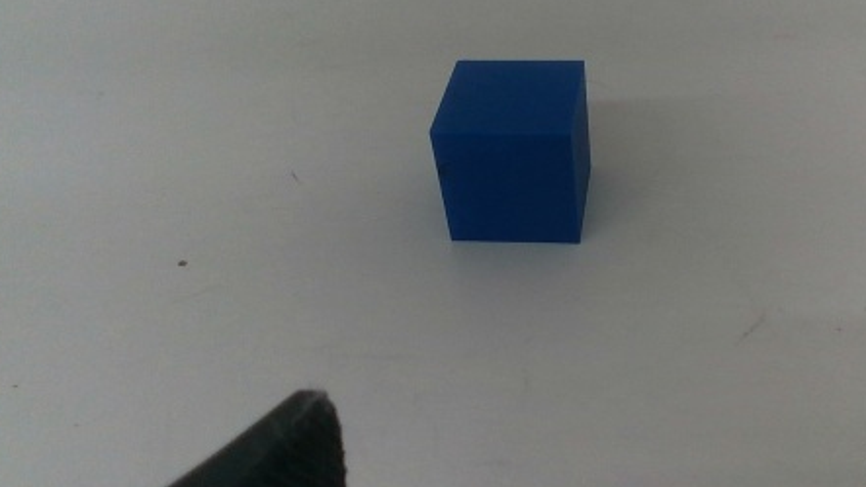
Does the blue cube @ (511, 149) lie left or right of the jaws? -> Left.
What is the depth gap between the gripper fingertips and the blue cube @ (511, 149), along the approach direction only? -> ~19.8 cm.
